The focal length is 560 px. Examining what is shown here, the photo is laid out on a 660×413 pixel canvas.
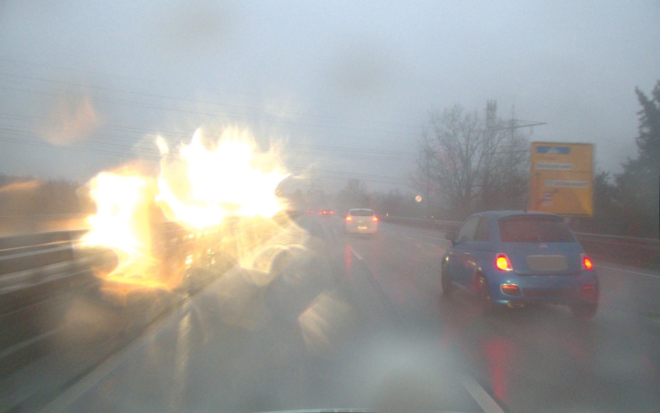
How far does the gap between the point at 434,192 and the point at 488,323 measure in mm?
47978

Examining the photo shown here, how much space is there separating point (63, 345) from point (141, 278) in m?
4.70

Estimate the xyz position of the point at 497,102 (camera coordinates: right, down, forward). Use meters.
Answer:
(7.79, -4.59, 26.64)

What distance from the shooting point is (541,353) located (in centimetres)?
653

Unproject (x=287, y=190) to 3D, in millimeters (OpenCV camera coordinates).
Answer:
(-4567, -1142, 53475)

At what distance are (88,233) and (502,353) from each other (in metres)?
7.67

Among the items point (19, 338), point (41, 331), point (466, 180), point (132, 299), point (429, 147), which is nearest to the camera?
point (19, 338)

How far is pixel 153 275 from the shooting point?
10.5m

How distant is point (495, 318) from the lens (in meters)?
6.97

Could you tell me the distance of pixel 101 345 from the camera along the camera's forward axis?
245 inches

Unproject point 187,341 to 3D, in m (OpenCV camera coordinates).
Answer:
(-1.70, 1.51, 6.36)

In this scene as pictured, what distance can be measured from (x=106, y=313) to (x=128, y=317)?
36 centimetres

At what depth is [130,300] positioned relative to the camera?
854 cm

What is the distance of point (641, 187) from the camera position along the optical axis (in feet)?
82.8

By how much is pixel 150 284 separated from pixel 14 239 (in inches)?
117

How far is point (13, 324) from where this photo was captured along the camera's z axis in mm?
5200

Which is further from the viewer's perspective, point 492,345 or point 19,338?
point 492,345

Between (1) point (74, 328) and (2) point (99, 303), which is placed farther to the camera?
(2) point (99, 303)

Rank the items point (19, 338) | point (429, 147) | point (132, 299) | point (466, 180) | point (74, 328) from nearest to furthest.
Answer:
point (19, 338) → point (74, 328) → point (132, 299) → point (466, 180) → point (429, 147)

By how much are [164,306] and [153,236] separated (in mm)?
7716

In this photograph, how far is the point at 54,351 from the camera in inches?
232

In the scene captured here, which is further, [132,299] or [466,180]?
[466,180]

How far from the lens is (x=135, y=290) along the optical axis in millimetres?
9374
